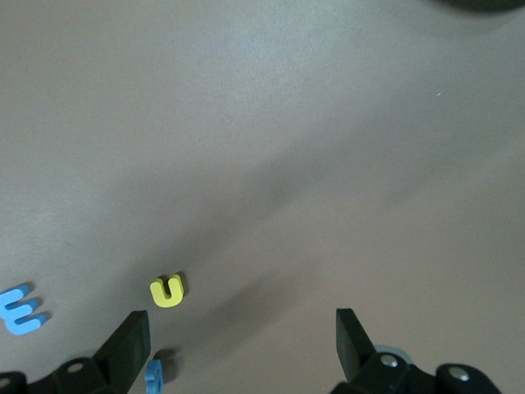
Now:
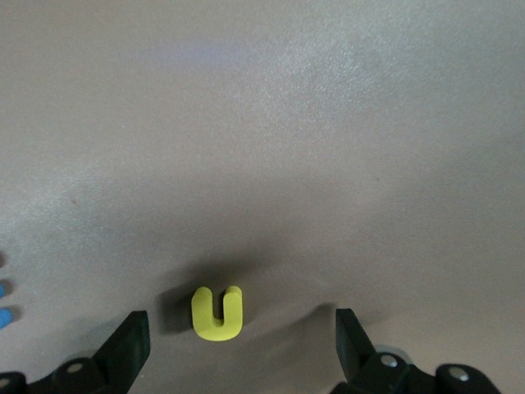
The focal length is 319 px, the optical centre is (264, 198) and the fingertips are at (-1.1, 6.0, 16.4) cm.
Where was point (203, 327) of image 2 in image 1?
[159, 300]
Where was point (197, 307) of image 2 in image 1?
[154, 290]
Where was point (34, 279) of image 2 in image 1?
[55, 292]
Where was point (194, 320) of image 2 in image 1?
[154, 297]
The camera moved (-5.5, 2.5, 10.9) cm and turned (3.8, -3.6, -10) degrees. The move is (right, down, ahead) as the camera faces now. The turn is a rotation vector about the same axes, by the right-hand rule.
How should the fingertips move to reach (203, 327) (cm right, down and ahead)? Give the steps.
In image 1: (159, 300)
Lens distortion: small
With the camera's turn undone = (159, 300) rotated by (-3.8, 3.6, 10) degrees = (161, 303)
Disparity in x = 161 - 203 = -42 px
Pixels from centre = 161 - 264 = -103 px
Depth = (focal length * move right - pixels from centre * move ahead) / disparity = (319 * (-5.5) - (-103) * 10.9) / (-42) = (-1754.5 - (-1122.7)) / (-42) = -631.8 / (-42) = 15.0 cm
Right of the camera = (x - centre x) * depth / focal length = (203 - 264) * 15.0 / 319 = -2.9 cm
Down from the camera = (y - centre y) * depth / focal length = (327 - 198) * 15.0 / 319 = 6.1 cm
Offset = (right, down, depth) - fingertips = (-2.9, 6.1, 15.0) - (-1.1, 6.0, 16.4) = (-1.8, 0.1, -1.4) cm
Between the fingers? yes
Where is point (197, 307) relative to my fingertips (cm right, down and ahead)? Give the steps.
In image 1: (154, 290)
Lens distortion: small
With the camera's turn undone = (154, 290) rotated by (-3.8, 3.6, 10) degrees = (158, 292)
Disparity in x = 158 - 197 = -39 px
Pixels from centre = 158 - 264 = -106 px
Depth = (focal length * move right - pixels from centre * move ahead) / disparity = (319 * (-5.5) - (-106) * 10.9) / (-39) = (-1754.5 - (-1155.4)) / (-39) = -599.1 / (-39) = 15.4 cm
Right of the camera = (x - centre x) * depth / focal length = (197 - 264) * 15.4 / 319 = -3.2 cm
Down from the camera = (y - centre y) * depth / focal length = (307 - 198) * 15.4 / 319 = 5.3 cm
Offset = (right, down, depth) - fingertips = (-3.2, 5.3, 15.4) - (-1.1, 6.0, 16.4) = (-2.1, -0.7, -1.0) cm
Between the fingers? maybe
